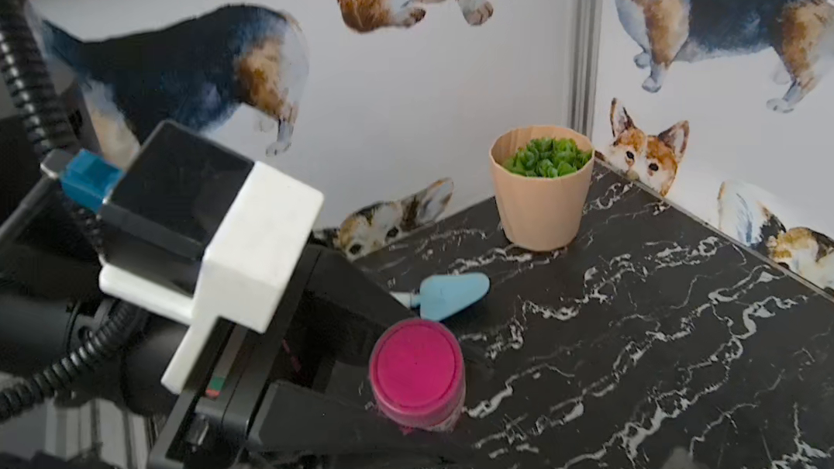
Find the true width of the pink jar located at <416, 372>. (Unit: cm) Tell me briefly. In reality, the pink jar located at <416, 372> is 3.2 cm wide.
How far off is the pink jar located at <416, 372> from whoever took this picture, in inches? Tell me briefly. Looking through the camera, the pink jar located at <416, 372> is about 6.9 in away.
